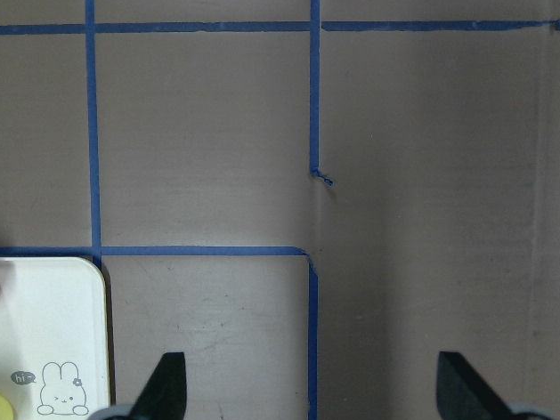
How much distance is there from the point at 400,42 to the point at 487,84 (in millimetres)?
103

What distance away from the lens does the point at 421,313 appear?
45.4cm

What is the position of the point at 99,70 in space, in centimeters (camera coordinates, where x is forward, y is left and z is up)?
(44.6, 19.4, 15.0)

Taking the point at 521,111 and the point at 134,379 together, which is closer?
the point at 521,111

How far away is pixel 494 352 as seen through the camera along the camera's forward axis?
0.455 metres

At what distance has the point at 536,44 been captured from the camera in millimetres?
432

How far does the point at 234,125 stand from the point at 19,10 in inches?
10.31

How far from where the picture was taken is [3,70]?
44.9 centimetres

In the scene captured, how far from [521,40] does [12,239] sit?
0.592 m

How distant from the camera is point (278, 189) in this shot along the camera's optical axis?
1.475ft

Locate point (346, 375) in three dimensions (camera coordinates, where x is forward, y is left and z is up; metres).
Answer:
(0.461, -0.075, -0.185)

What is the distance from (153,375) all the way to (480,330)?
0.426 metres

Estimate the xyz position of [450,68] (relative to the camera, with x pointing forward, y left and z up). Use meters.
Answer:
(0.436, -0.181, 0.149)

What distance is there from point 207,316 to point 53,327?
17.4cm

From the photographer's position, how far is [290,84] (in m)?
0.442

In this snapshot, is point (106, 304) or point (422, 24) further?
point (106, 304)

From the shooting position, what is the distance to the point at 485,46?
0.434 metres

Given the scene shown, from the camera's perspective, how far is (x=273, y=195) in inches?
17.73

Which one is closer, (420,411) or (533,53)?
(533,53)

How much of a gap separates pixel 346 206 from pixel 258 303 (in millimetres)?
145

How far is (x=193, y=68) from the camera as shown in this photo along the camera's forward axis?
0.443m
